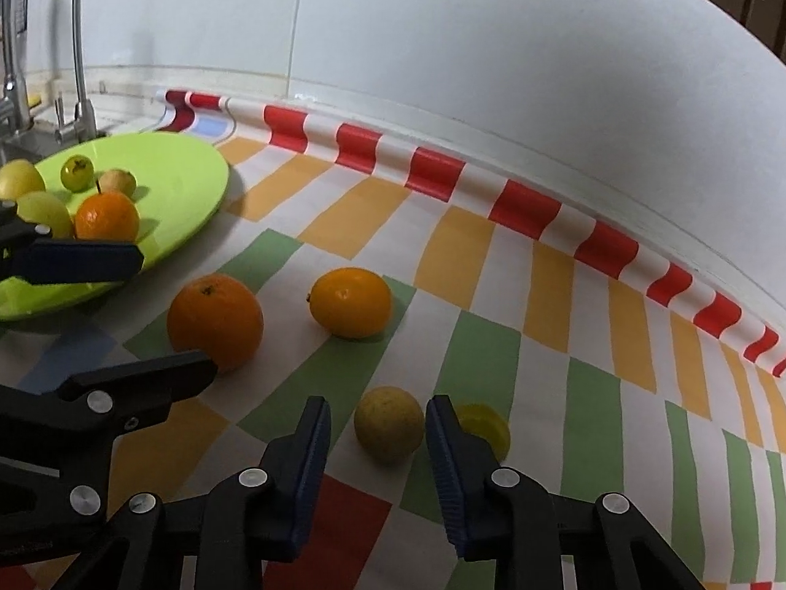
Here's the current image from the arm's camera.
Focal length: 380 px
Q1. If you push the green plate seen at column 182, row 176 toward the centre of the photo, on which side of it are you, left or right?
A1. left

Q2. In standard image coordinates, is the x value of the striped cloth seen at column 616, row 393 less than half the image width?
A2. no

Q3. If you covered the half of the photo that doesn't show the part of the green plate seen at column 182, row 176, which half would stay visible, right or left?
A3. left

